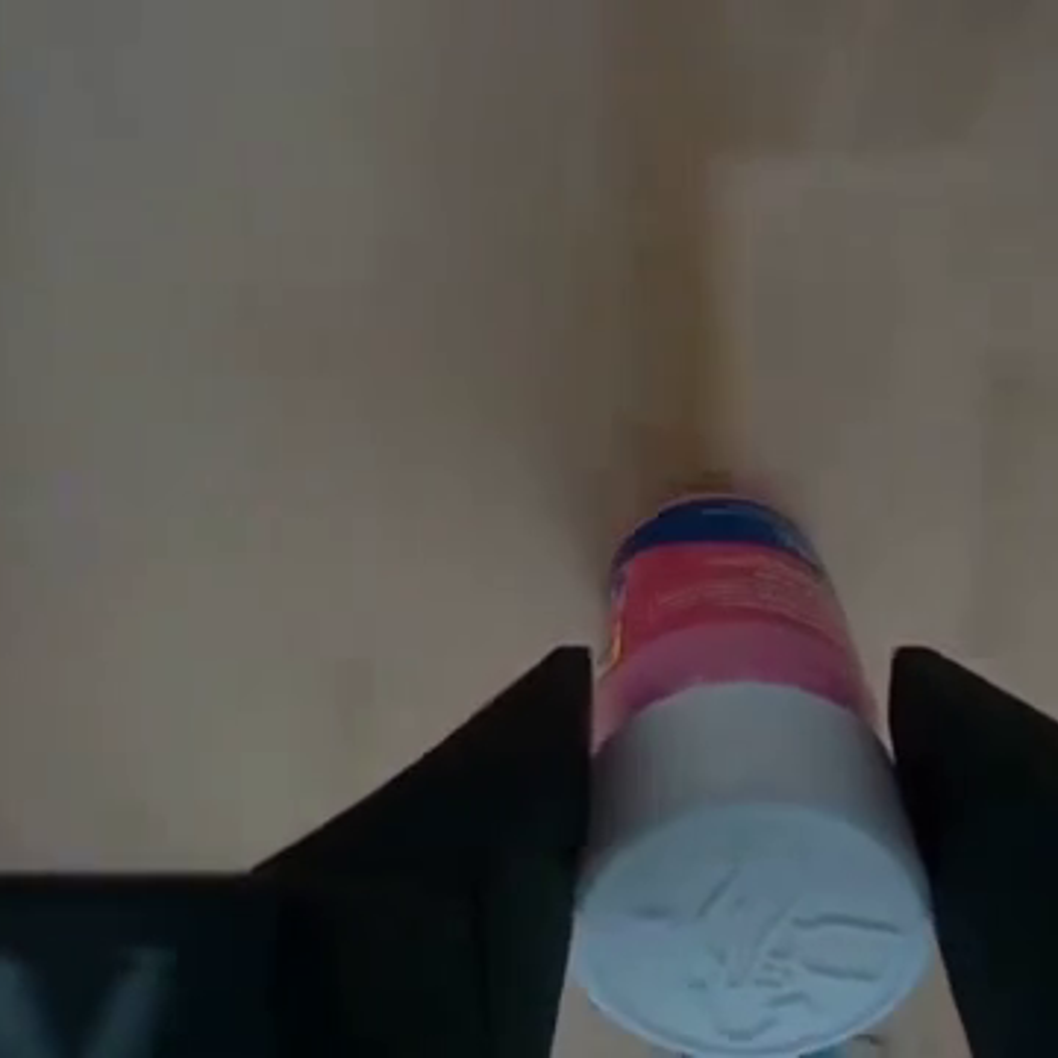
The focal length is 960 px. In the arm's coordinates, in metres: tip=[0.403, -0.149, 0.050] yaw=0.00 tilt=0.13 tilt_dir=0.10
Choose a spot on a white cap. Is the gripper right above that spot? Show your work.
White cap: at (733, 780)
Going straight down, the gripper lands at: (752, 704)
Error right in the image ≈ -0.008 m
Error up in the image ≈ 0.007 m, after correcting for the viewing angle (in raw pixels, the point is below the landing spot)
Image right, in the arm's axes = (cos(yaw), sin(yaw)) = (cos(0.00), sin(0.00)) = (1.000, 0.000)
Image up, in the arm's axes = (-sin(yaw), cos(yaw)) = (0.000, 1.000)
Move = error right × image right + error up × image up = -0.008 × (1.000, 0.000) + 0.007 × (0.000, 1.000) = (-0.008, 0.007) m
Goal = tip + move = (0.403, -0.149) + (-0.008, 0.007) = (0.395, -0.142) m
Distance to move = √((-0.008)² + 0.007²) = 0.011 m
Lined up (within 0.02 m)? 0.011 < 0.02, so yes
